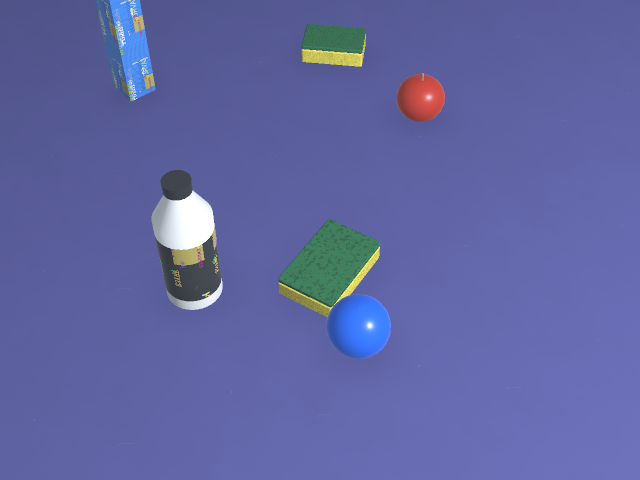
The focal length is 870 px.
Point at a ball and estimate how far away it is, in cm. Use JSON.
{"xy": [358, 326], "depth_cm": 86.1}
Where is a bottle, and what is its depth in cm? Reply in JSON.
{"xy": [186, 243], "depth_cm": 87.1}
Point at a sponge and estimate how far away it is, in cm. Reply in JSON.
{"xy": [329, 267], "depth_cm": 95.7}
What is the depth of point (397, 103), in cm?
114.7
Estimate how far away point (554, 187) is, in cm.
107.8
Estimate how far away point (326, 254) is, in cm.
96.9
